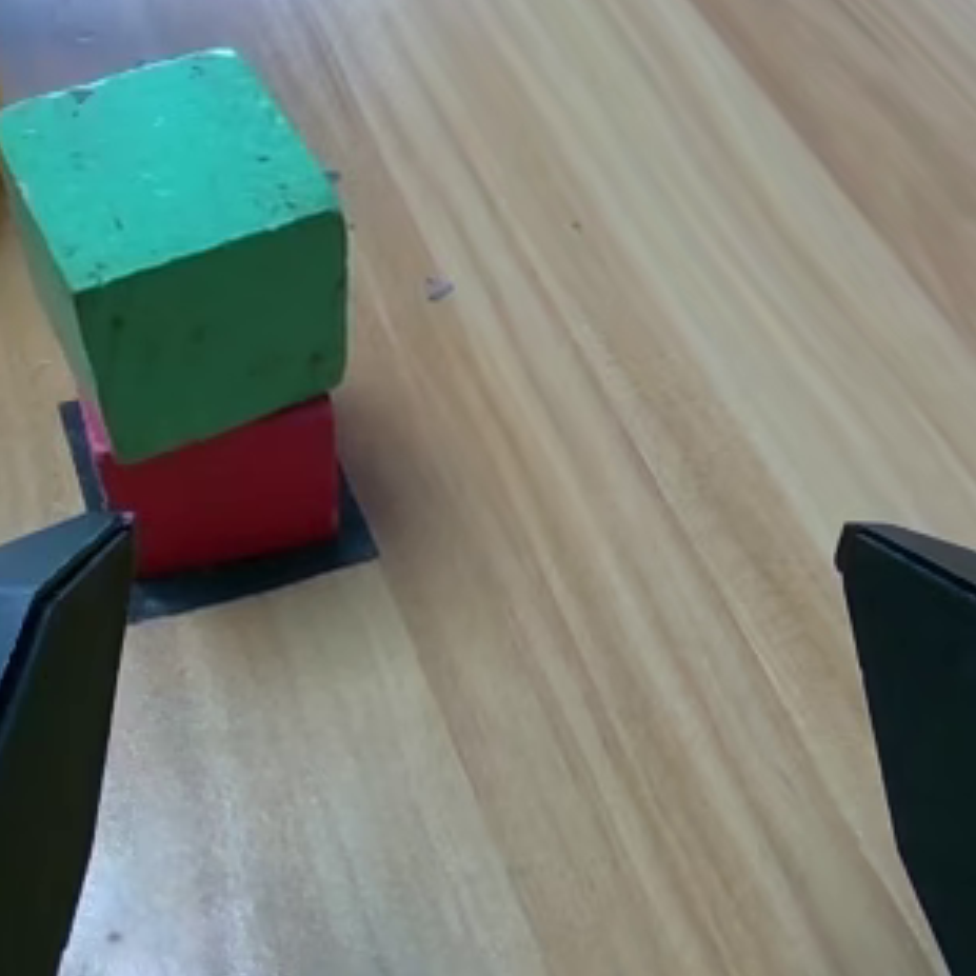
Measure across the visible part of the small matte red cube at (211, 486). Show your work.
Physical size ≈ 4.0 cm
Opposite edges: (105, 491), (336, 482)
Size in pixels = √((336 − 105)² + (491 − 482)²) = 231 px
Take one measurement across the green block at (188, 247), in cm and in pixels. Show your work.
Physical size ≈ 5.5 cm
Opposite edges: (131, 75), (247, 423)
Size in pixels = √((247 − 131)² + (423 − 75)²) = 367 px
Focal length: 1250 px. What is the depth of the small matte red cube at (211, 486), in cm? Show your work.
Depth = focal length × physical size / size in pixels = 1250 × 4.0 / 231 = 21.6 cm
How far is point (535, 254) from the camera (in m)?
0.277
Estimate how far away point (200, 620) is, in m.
0.224
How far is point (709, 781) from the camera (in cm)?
20.9
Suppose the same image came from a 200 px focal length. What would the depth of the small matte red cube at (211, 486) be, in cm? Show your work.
Depth = focal length × physical size / size in pixels = 200 × 4.0 / 231 = 3.5 cm
